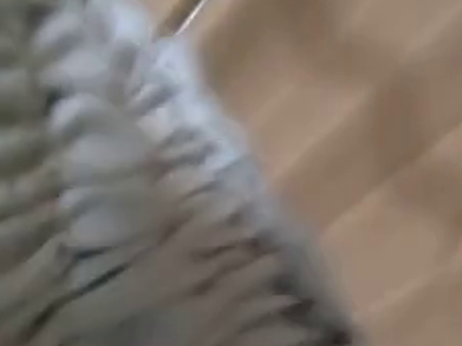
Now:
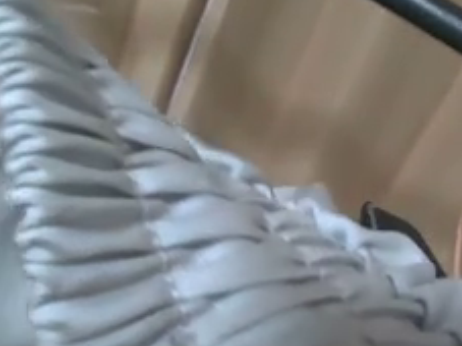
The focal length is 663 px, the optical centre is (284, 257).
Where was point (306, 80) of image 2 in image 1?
[388, 6]
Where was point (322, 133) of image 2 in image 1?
[382, 72]
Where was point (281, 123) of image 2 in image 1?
[340, 44]
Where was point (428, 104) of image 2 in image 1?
out of view
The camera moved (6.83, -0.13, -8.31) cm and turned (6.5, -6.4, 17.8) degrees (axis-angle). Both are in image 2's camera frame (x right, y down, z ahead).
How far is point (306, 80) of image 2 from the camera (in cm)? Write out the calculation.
Match in image 1: (388, 6)
Lens distortion: small
Without the rotation = (388, 6) rotated by (-6.5, 6.4, -17.8) degrees = (389, 54)
Parallax in x = 389 − 306 = 83 px
Pixels from centre = 389 − 284 = 105 px
Depth = (focal length × move right − pixels from centre × move ahead) ÷ parallax = (663 × 6.83 − 105 × (-8.31)) ÷ 83 = (4528.29 − (-872.55)) ÷ 83 = 5400.84 ÷ 83 = 65.1 cm
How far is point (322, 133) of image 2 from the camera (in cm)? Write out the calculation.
Match in image 1: (382, 72)
Lens distortion: small
Without the rotation = (382, 72) rotated by (-6.5, 6.4, -17.8) degrees = (405, 115)
Parallax in x = 405 − 322 = 83 px
Pixels from centre = 405 − 284 = 121 px
Depth = (focal length × move right − pixels from centre × move ahead) ÷ parallax = (663 × 6.83 − 121 × (-8.31)) ÷ 83 = (4528.29 − (-1005.51)) ÷ 83 = 5533.8 ÷ 83 = 66.7 cm
